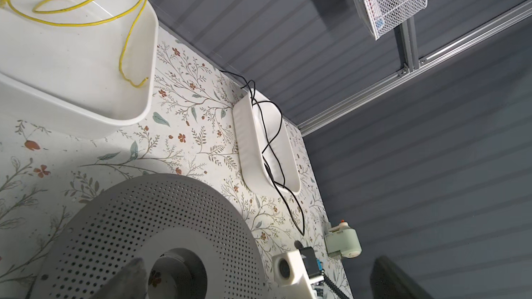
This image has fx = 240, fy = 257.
Name the horizontal side of the perforated grey plastic spool at (152, 203), as seen in the picture, where the gripper is.
1. right 2. left
1. right
Versus the white tray at (34, 70), is the perforated grey plastic spool at (152, 203) further right or further left in the image?
1. left 2. right
2. right
In the displayed image, does the perforated grey plastic spool at (152, 203) lie down or up relative to the white tray at (34, 70)?
1. down 2. up
1. down
